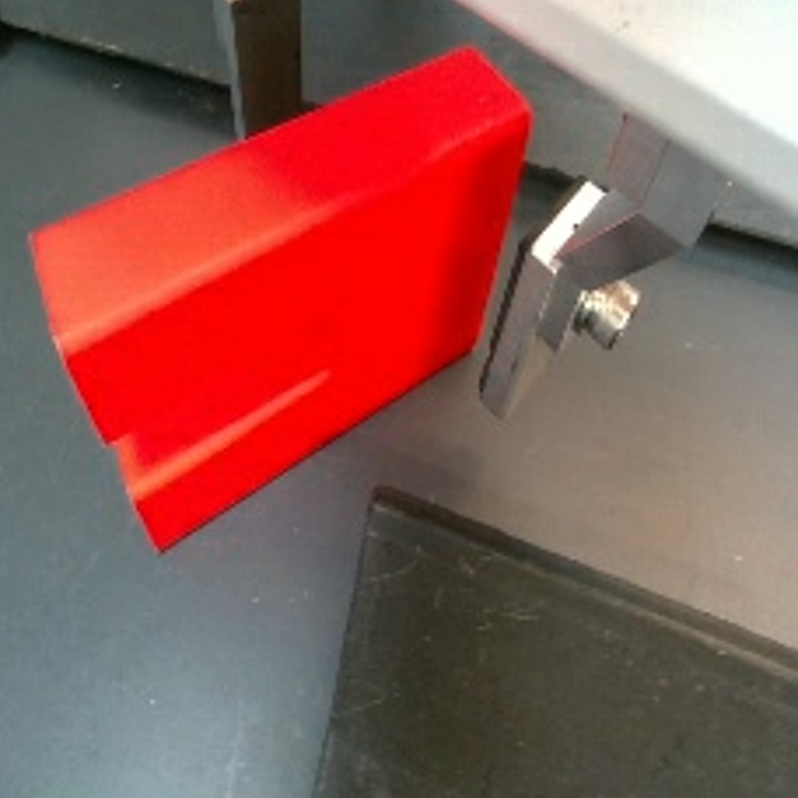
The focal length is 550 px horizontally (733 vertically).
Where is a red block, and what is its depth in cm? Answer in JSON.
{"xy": [218, 320], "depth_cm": 10.2}
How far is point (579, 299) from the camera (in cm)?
11.1
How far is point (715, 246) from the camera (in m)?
0.188
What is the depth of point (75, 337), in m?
0.088
